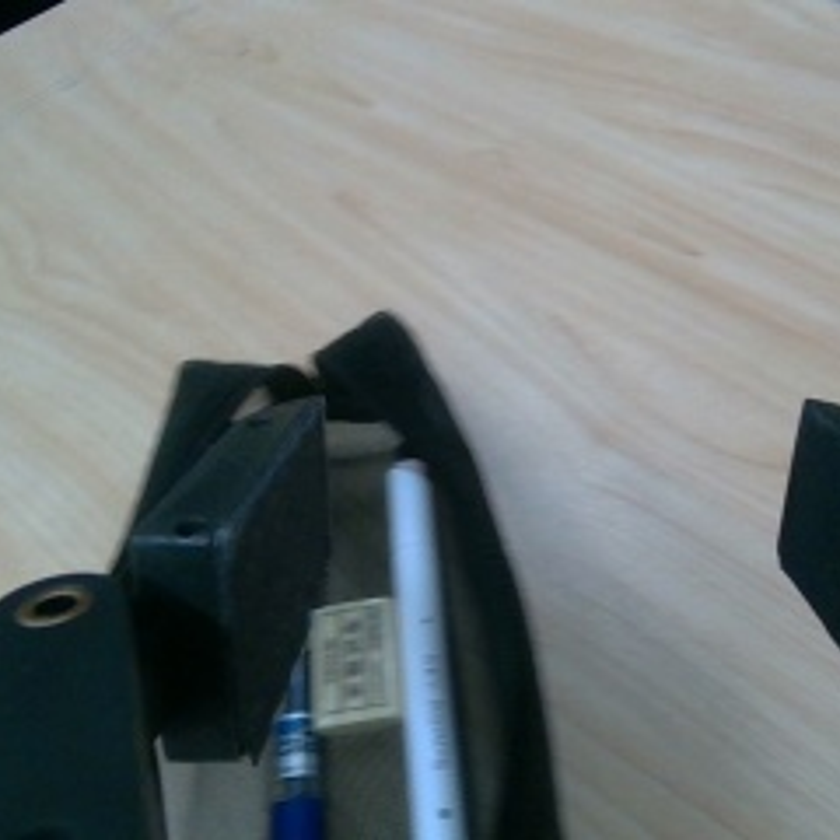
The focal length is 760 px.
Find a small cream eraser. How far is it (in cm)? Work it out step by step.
Location: (351, 645)
Edges: (349, 605), (358, 730)
Size in pixels = sqrt((358 - 349)^2 + (730 - 605)^2) = 125 px
True size: about 3.4 cm
Depth = focal length * true size / size in pixels = 760 * 3.4 / 125 = 20.7 cm
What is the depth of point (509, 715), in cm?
13.6
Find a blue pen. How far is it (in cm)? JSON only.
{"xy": [299, 796], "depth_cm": 18.6}
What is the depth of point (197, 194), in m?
0.34
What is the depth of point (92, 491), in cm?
25.3
